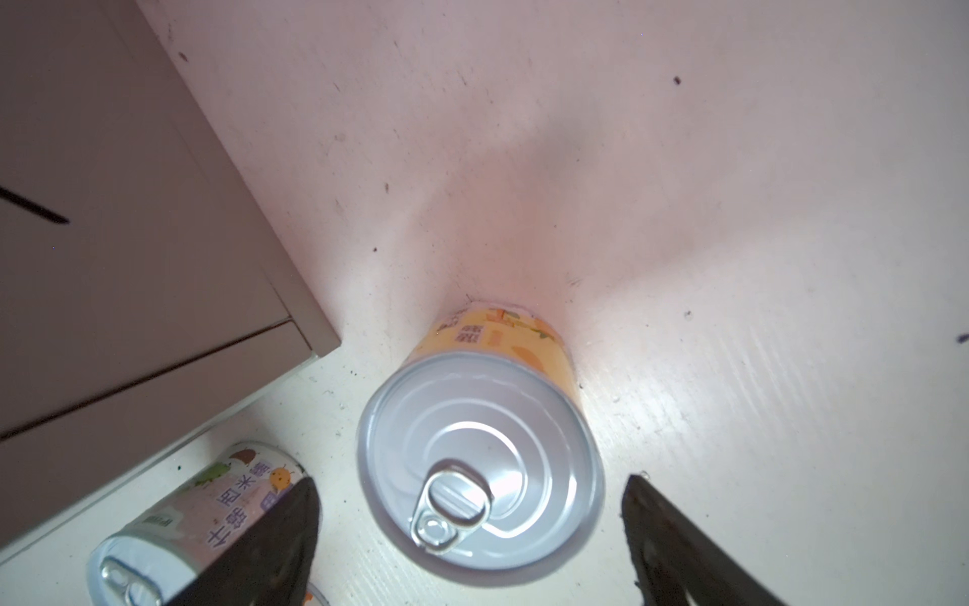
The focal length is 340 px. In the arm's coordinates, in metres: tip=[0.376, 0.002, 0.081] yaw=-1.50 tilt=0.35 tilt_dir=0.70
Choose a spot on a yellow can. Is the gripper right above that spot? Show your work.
Yellow can: at (480, 461)
Going straight down, the gripper lands at: (463, 487)
Error right in the picture ~ 0.004 m
Error up in the picture ~ 0.006 m
Picture right, in the arm's axes = (cos(yaw), sin(yaw)) = (cos(-1.50), sin(-1.50)) = (0.071, -0.997)
Picture up, in the arm's axes = (-sin(yaw), cos(yaw)) = (0.997, 0.071)
Move = error right * picture right + error up * picture up = 0.004 * (0.071, -0.997) + 0.006 * (0.997, 0.071) = (0.006, -0.004) m
Target = tip + move = (0.376, 0.002) + (0.006, -0.004) = (0.382, -0.002) m
Length of the move = sqrt(0.006**2 + (-0.004)**2) = 0.007 m
Lined up (within 0.02 m)? 0.007 < 0.02, so yes
